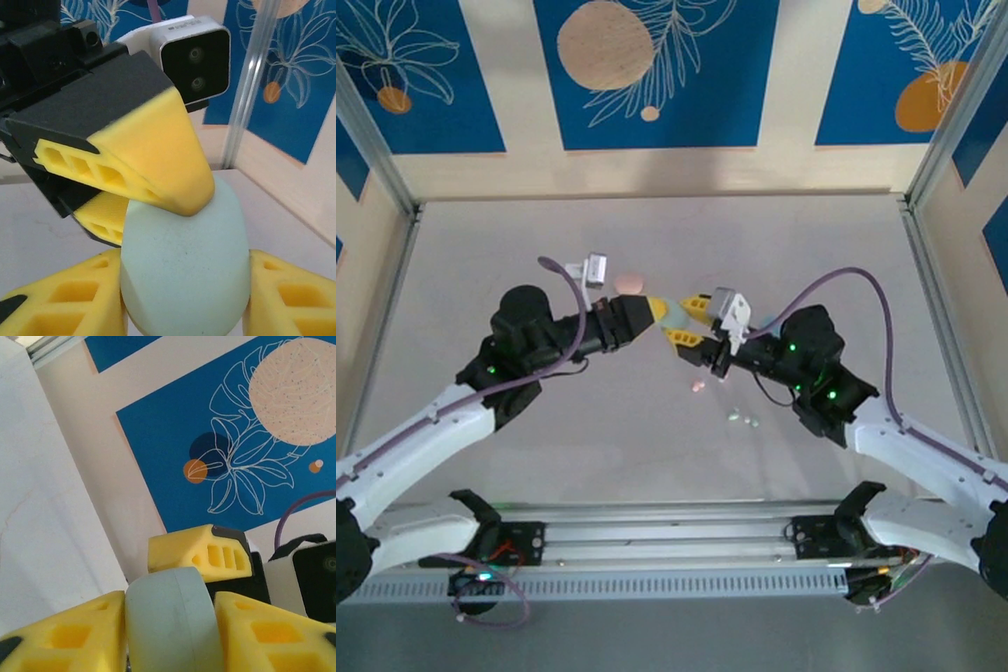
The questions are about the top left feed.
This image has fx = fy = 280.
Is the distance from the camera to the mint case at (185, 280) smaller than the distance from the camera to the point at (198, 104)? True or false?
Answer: True
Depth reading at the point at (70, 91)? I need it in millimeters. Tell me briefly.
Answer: About 99mm from the camera.
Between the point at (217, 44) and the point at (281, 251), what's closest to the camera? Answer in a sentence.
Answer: The point at (217, 44) is the nearer one.
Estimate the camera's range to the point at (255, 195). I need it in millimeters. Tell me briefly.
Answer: Close to 755mm.
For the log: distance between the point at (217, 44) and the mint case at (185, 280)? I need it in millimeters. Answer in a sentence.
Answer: They're about 125mm apart.
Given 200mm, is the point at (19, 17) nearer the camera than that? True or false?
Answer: True
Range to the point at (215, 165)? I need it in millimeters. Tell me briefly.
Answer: Close to 929mm.
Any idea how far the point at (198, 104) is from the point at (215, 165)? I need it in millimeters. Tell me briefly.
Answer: Looks like 760mm.
